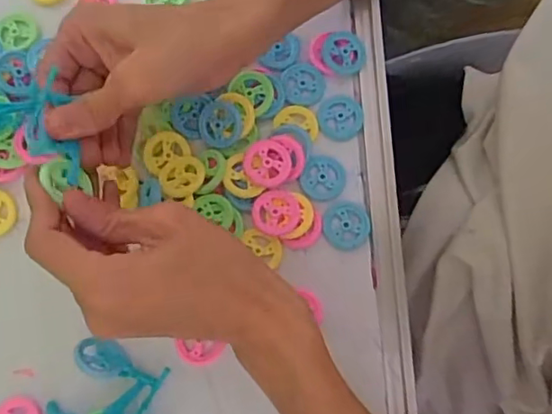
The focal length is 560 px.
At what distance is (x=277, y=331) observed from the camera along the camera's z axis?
272mm

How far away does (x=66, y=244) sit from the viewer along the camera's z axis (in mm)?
255

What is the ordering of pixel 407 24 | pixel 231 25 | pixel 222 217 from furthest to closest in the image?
pixel 407 24 → pixel 222 217 → pixel 231 25

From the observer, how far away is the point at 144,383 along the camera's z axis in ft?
1.079

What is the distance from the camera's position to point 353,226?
0.355 m

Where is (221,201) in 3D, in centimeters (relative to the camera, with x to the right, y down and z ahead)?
(-3.4, -0.4, 35.0)

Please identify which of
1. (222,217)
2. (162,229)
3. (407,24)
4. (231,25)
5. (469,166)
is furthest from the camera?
(407,24)

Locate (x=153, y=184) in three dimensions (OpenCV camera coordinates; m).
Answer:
(-0.077, -0.015, 0.352)

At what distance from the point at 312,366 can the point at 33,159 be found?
219 millimetres

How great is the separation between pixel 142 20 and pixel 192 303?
0.497 feet

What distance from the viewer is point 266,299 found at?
0.884ft

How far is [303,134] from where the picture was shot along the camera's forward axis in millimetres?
361

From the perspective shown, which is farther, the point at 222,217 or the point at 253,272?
the point at 222,217

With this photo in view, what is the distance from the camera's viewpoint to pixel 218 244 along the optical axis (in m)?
0.269

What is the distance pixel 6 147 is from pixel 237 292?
0.194 metres

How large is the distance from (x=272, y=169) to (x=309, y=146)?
0.102ft

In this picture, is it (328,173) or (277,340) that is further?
(328,173)

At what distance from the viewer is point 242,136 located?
35.7 centimetres

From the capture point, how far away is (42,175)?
28.0 cm

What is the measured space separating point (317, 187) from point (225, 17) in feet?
0.400

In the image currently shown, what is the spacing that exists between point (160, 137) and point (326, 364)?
0.174 m

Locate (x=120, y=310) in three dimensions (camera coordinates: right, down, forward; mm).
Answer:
(-70, 47, 252)

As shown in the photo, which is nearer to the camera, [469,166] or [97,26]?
[97,26]
